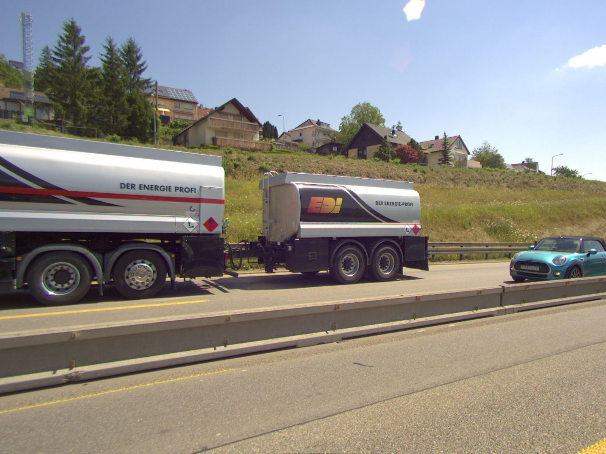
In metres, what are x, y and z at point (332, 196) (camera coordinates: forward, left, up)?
(9.98, -0.81, 0.79)

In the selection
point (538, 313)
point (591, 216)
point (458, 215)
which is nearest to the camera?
point (538, 313)

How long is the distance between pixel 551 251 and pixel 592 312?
15.6 ft

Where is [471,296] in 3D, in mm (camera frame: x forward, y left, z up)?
(6528, -3010, -1198)

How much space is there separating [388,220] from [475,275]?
3471 millimetres

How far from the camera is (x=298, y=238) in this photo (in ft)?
33.7

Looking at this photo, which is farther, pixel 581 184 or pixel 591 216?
pixel 581 184

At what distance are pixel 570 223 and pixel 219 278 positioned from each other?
36858 millimetres

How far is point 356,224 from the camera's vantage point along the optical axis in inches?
406

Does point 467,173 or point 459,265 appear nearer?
point 459,265

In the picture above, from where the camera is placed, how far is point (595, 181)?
72004mm

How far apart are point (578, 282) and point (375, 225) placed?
4.98 meters

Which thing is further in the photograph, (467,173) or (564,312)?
(467,173)

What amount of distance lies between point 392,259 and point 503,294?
4300 mm

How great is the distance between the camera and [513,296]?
7.08 meters

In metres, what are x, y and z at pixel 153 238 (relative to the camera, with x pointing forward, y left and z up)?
(9.68, 3.81, -0.30)

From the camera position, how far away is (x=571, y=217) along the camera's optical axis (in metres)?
35.9

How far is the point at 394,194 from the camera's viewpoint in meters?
11.0

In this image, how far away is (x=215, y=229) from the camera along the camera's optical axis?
8.47 meters

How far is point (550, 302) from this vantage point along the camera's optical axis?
7569mm

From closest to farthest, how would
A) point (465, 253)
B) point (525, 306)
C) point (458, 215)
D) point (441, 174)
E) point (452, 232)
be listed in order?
point (525, 306) → point (465, 253) → point (452, 232) → point (458, 215) → point (441, 174)

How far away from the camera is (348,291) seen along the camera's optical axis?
8777 millimetres

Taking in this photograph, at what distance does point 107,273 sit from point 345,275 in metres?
6.29
